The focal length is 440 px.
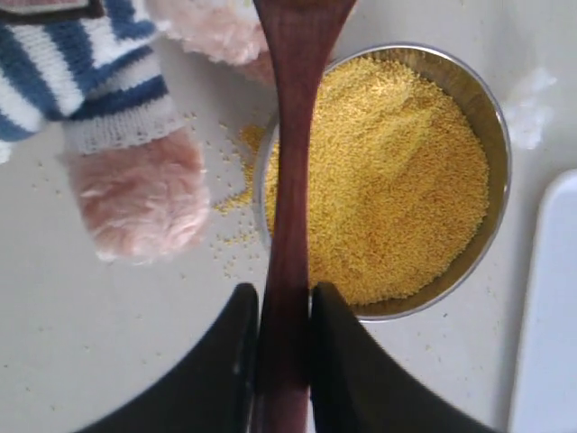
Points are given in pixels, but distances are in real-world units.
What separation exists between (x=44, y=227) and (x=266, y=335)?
0.186m

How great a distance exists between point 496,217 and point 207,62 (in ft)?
0.593

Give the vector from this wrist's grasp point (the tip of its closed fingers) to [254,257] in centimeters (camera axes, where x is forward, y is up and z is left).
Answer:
(15.5, -0.6, 1.9)

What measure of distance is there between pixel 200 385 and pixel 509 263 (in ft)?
1.069

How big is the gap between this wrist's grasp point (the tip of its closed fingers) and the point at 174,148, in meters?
0.081

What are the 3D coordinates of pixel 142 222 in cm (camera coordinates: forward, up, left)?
(15.3, -0.9, 4.9)

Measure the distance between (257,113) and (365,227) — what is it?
91mm

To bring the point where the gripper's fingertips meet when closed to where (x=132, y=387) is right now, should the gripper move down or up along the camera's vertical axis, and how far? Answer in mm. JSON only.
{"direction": "down", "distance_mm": 81}

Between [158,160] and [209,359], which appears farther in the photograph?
[158,160]

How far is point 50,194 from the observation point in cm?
23.5

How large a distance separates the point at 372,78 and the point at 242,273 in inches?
5.45

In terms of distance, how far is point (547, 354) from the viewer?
36.8 cm

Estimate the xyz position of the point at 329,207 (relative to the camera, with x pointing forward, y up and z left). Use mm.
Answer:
(232, -6, -23)

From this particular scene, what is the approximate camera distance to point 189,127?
0.251 m

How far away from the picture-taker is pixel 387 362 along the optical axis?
80 mm

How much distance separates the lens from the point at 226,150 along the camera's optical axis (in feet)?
0.849

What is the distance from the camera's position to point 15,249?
234 millimetres

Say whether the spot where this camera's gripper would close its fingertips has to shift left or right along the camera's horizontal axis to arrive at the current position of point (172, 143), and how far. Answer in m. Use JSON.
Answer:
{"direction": "left", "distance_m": 0.043}

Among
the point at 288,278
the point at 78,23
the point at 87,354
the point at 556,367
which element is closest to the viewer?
the point at 288,278

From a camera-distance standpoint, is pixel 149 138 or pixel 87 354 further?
pixel 87 354

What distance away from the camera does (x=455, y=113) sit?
0.247 metres

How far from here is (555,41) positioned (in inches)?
12.43

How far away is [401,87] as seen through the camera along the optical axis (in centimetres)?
23.3

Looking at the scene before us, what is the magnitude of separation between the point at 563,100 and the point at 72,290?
1.152ft

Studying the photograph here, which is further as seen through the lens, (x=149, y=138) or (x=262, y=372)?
(x=149, y=138)

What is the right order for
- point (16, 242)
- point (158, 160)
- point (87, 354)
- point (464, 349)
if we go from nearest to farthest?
1. point (158, 160)
2. point (16, 242)
3. point (87, 354)
4. point (464, 349)

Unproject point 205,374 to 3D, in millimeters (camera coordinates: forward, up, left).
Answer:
(74, -30, 14)
